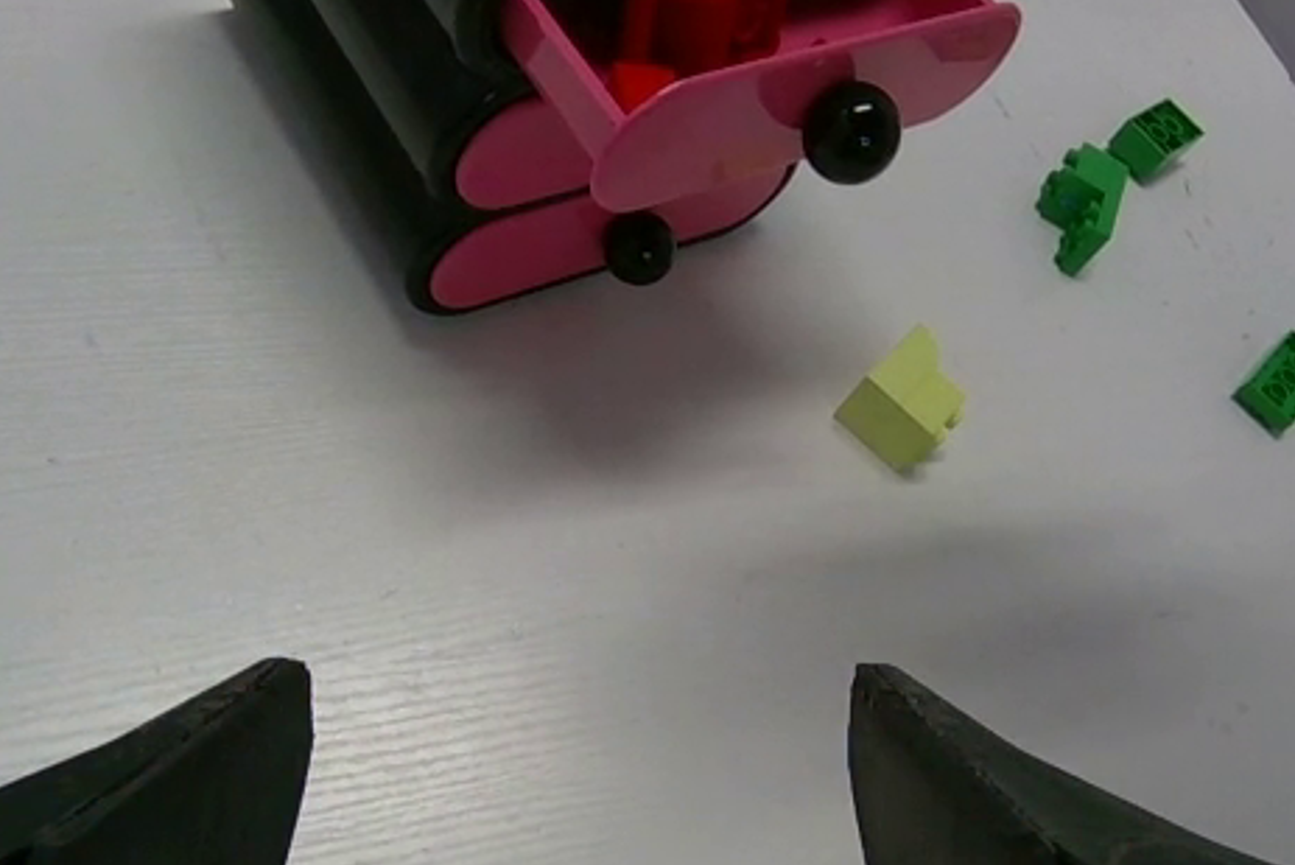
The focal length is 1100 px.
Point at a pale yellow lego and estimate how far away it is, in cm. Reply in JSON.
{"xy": [904, 404], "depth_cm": 46.5}
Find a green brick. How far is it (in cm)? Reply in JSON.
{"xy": [1285, 384], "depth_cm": 58.0}
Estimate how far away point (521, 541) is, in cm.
42.1
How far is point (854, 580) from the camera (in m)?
0.457
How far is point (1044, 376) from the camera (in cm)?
54.4
